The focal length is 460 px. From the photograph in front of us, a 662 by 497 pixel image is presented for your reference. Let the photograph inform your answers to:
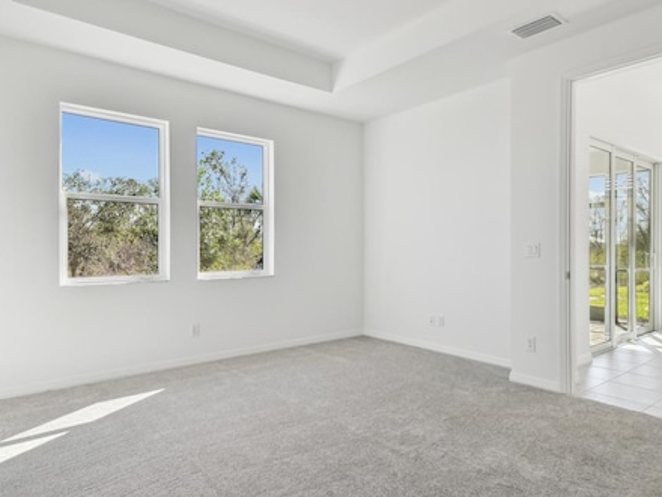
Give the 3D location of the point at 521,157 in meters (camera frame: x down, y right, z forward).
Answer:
(-0.78, 1.63, 3.88)

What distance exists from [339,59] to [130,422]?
3733mm

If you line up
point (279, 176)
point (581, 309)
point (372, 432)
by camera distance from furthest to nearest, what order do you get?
point (279, 176), point (581, 309), point (372, 432)

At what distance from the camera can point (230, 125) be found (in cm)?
486

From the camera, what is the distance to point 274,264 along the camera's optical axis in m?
5.22

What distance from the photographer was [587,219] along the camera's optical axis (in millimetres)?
4423

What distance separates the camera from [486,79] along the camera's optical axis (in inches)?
172

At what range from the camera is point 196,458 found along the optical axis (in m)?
2.56

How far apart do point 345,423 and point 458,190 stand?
290 cm

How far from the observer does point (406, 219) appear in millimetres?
5497

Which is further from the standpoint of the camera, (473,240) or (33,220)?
(473,240)

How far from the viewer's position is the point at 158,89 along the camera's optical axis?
4349 millimetres

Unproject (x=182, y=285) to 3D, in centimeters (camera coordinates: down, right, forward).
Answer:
(36, -145, 451)

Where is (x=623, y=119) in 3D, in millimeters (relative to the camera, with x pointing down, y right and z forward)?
(-1467, 3333, 5126)

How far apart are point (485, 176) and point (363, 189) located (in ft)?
6.03

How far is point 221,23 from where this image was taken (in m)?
3.90

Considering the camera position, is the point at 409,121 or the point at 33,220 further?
the point at 409,121

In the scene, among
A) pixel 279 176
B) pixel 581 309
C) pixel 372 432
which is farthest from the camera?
pixel 279 176

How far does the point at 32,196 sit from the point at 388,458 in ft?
11.0

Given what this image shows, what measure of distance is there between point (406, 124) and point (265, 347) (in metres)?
3.08

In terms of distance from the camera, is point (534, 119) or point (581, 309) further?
point (581, 309)

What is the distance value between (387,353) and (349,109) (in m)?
2.84

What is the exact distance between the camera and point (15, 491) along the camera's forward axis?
7.33ft
